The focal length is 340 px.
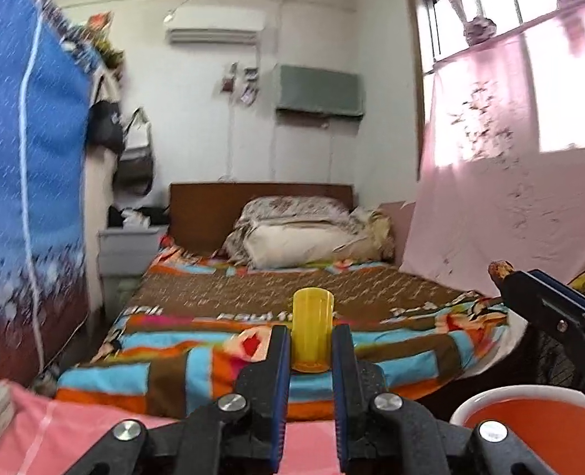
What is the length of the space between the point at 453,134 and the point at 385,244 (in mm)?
873

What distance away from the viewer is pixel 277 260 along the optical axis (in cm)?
195.5

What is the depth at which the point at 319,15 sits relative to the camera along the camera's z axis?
8.594ft

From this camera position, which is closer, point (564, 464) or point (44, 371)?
point (564, 464)

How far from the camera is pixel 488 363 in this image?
2.175 ft

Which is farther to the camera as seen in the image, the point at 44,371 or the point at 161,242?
the point at 161,242

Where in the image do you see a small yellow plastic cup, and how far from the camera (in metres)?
[312, 329], 0.116 metres

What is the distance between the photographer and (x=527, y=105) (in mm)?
1101

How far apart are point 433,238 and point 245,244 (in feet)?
3.525

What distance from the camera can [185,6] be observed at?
7.696 feet

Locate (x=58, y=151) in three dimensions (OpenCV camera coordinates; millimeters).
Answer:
(-1023, -383, 1206)

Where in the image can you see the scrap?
(499,266)

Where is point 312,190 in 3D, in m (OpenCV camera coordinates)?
(0.152, -0.360, 2.616)

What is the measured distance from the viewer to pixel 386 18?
215.1cm

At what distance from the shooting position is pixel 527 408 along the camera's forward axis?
37.4cm

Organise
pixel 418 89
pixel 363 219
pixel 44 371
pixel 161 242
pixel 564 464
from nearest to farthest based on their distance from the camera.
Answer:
pixel 564 464 < pixel 44 371 < pixel 418 89 < pixel 161 242 < pixel 363 219

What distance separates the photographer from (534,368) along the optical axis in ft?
2.322

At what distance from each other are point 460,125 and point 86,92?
197.7 cm

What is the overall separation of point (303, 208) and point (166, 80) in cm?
152.3
